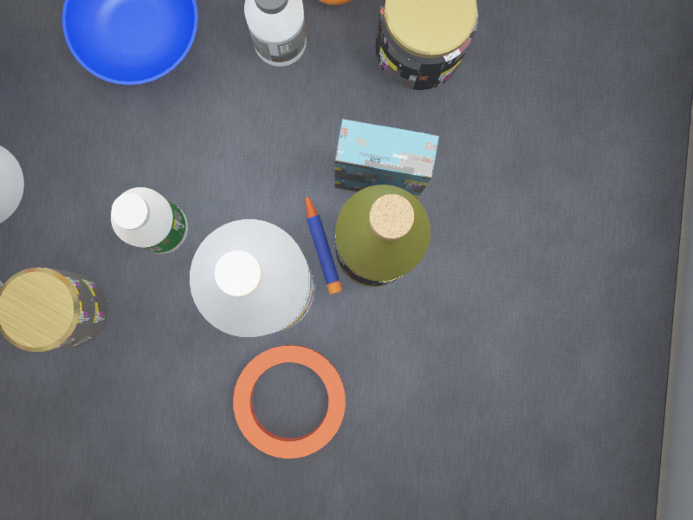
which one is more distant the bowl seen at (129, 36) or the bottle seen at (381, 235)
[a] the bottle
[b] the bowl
b
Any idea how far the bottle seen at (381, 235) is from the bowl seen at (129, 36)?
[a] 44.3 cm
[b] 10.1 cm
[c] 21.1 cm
a
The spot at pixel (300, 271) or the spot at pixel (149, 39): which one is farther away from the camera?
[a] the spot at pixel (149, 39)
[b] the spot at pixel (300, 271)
a
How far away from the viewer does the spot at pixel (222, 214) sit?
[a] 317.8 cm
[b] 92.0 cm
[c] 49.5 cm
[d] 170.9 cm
b
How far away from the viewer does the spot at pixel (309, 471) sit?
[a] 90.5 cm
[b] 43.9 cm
a
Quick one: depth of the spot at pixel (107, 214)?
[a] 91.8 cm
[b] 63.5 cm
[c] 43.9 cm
a
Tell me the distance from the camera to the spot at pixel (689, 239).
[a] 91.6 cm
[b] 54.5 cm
a
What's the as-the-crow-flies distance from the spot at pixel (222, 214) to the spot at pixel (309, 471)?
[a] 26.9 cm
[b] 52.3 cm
a
